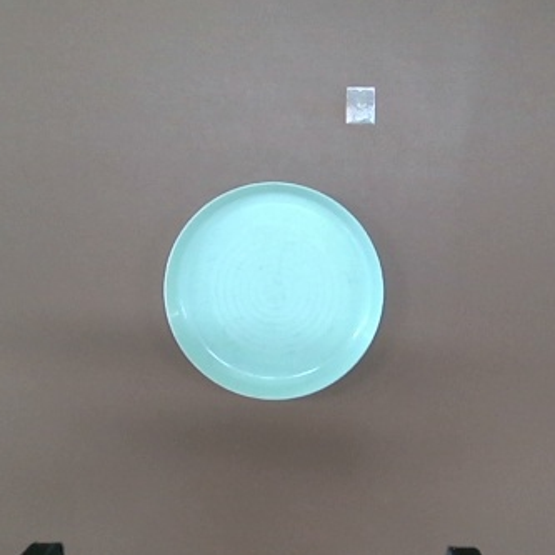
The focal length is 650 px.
the green plate physical width: 7.4 in
sensor-to-green plate distance: 22.0 in
